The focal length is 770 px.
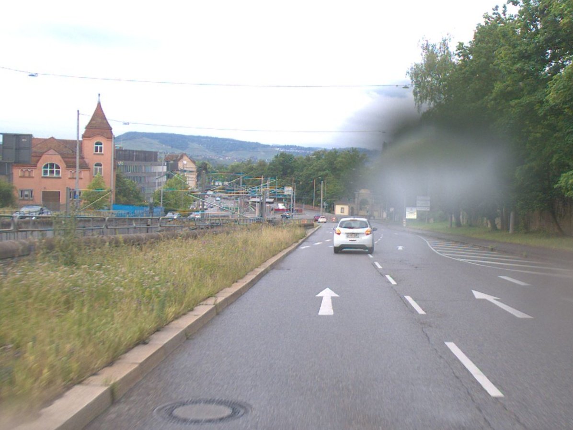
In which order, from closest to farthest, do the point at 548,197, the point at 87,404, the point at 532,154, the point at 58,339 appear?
the point at 87,404 < the point at 58,339 < the point at 532,154 < the point at 548,197

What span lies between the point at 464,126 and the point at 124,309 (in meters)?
53.7

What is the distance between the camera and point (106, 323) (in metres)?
8.26

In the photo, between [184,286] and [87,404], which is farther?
[184,286]

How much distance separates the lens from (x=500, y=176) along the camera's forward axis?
48652mm

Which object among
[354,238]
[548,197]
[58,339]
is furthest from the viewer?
[548,197]

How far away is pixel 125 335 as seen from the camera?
25.9 feet

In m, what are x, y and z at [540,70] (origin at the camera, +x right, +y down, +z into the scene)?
(13.79, -7.50, 41.00)

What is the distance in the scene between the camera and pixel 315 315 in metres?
11.9

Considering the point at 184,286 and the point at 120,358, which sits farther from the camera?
the point at 184,286

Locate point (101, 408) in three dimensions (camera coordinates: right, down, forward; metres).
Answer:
(-1.38, 1.39, 5.97)

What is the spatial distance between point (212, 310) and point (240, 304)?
209 cm

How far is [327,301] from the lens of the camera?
13816 mm

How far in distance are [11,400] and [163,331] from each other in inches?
143

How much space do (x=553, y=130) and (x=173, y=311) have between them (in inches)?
1318

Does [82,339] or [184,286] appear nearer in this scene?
[82,339]

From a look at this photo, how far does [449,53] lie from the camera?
67.0 meters

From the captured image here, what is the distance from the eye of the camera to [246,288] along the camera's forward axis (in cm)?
1568

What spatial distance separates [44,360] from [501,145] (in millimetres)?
45063

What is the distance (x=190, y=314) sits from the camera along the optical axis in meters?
10.7

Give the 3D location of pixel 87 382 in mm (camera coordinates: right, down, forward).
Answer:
(-1589, 1278, 6390)

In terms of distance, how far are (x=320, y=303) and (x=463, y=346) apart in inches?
184

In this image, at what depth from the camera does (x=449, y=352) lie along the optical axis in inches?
337
